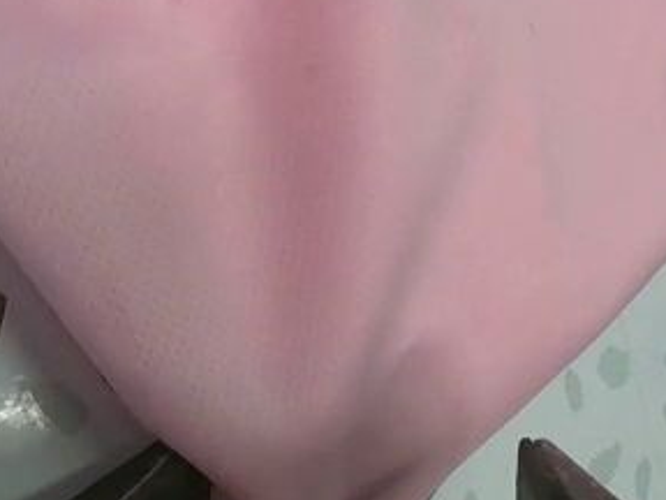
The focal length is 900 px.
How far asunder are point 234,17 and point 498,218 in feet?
0.228

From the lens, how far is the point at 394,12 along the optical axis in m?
0.165

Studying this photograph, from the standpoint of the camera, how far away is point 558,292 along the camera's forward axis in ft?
0.646

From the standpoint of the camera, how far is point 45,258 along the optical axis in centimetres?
12.8

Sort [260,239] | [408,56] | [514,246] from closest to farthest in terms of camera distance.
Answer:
[260,239]
[408,56]
[514,246]

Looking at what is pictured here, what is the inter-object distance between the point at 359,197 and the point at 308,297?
0.065ft

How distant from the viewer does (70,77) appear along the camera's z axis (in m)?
0.128

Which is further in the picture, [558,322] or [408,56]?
[558,322]

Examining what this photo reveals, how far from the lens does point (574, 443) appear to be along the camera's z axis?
226 millimetres

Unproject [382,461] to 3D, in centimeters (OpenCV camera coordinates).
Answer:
(0.9, 3.8, 16.2)

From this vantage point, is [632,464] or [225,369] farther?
[632,464]

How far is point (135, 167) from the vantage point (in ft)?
0.436

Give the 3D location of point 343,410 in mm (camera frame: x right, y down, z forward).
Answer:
(2, 28, 153)

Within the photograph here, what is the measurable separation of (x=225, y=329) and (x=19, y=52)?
0.048m

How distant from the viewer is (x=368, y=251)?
0.508 feet

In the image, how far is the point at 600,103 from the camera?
0.216 metres

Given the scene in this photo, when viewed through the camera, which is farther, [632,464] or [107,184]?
[632,464]

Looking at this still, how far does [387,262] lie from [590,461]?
105mm

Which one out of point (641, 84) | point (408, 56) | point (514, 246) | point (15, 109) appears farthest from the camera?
point (641, 84)

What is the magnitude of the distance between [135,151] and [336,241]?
0.120 feet

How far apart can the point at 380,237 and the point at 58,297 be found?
0.054 meters

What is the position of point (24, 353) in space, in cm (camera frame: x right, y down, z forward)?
(-4.6, 1.5, 13.7)

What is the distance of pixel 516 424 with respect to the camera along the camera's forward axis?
0.688 ft
